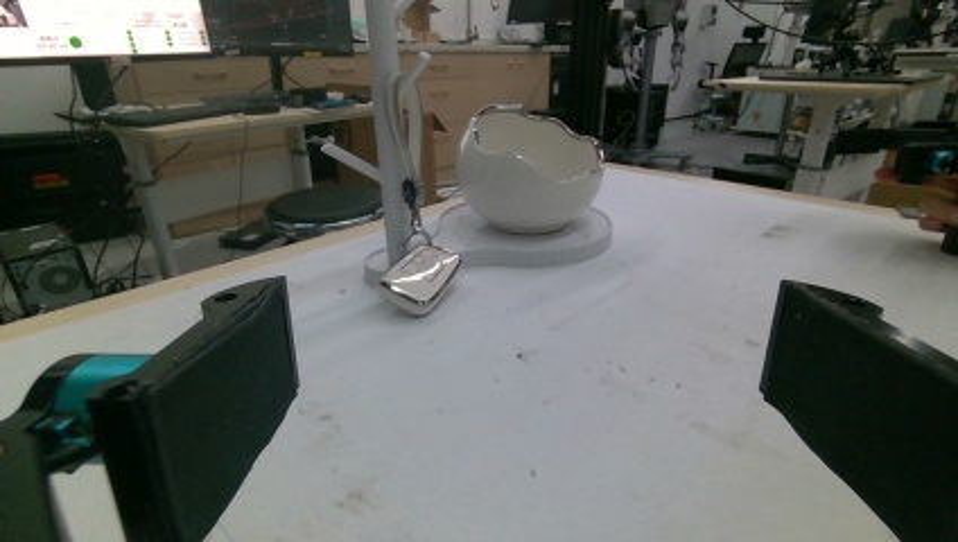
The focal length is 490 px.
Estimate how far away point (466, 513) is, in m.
0.195
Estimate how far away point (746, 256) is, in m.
0.433
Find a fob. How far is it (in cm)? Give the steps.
Pixel: (414, 283)
Endpoints: (396, 263), (446, 290)
Size in the image = √((446 − 396)² + (290 − 263)²) = 57 px
True size ≈ 4.2 cm
Distance from the camera = focal length × true size / size in the image = 490 × 4.2 / 57 = 36.1 cm
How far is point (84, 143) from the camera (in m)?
2.058
